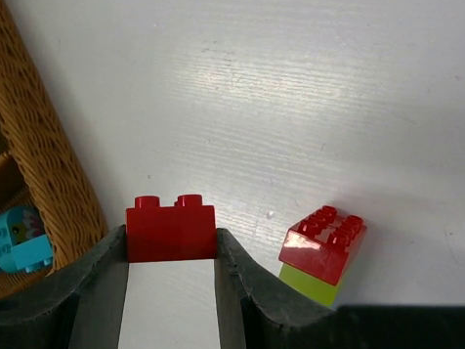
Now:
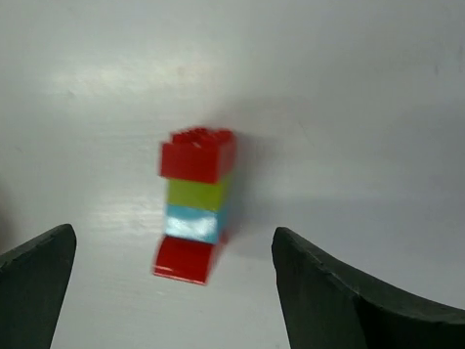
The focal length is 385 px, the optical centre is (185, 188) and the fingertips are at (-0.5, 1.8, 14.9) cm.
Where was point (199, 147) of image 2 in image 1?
[326, 244]
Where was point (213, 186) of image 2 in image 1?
[331, 285]
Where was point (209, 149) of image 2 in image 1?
[337, 249]
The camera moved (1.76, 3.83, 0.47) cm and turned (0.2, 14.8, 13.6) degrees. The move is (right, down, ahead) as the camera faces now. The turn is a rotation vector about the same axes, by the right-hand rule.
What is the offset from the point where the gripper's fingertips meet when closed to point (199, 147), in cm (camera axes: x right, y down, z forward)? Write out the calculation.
Match in image 1: (326, 244)
Lens distortion: small
With the camera's turn undone = (326, 244) rotated by (-0.2, -14.8, -13.6) degrees = (230, 221)
Shift in y = 221 − 147 = 74 px
Pixels from centre = 221 − 188 = 33 px
Depth = (focal length × move down − pixels from centre × move ahead) ÷ shift = (385 × 3.83 − 33 × 0.47) ÷ 74 = (1474.55 − 15.51) ÷ 74 = 1459.04 ÷ 74 = 19.7 cm
Right of the camera = (x − centre x) × depth ÷ focal length = (199 − 185) × 19.7 ÷ 385 = 0.7 cm
Down from the camera = (y − centre y) × depth ÷ focal length = (147 − 188) × 19.7 ÷ 385 = -2.1 cm
Offset = (right, down, depth) − fingertips = (0.7, -2.1, 19.7) − (-0.5, 1.8, 14.9) = (1.2, -3.9, 4.8) cm
Between the fingers? no
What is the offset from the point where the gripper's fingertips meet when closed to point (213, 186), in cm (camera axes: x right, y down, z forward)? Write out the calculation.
Match in image 1: (331, 285)
Lens distortion: small
With the camera's turn undone = (331, 285) rotated by (-0.2, -14.8, -13.6) degrees = (243, 257)
Shift in y = 257 − 186 = 71 px
Pixels from centre = 257 − 188 = 69 px
Depth = (focal length × move down − pixels from centre × move ahead) ÷ shift = (385 × 3.83 − 69 × 0.47) ÷ 71 = (1474.55 − 32.43) ÷ 71 = 1442.12 ÷ 71 = 20.3 cm
Right of the camera = (x − centre x) × depth ÷ focal length = (213 − 185) × 20.3 ÷ 385 = 1.5 cm
Down from the camera = (y − centre y) × depth ÷ focal length = (186 − 188) × 20.3 ÷ 385 = -0.1 cm
Offset = (right, down, depth) − fingertips = (1.5, -0.1, 20.3) − (-0.5, 1.8, 14.9) = (2.0, -1.9, 5.4) cm
Between the fingers? no
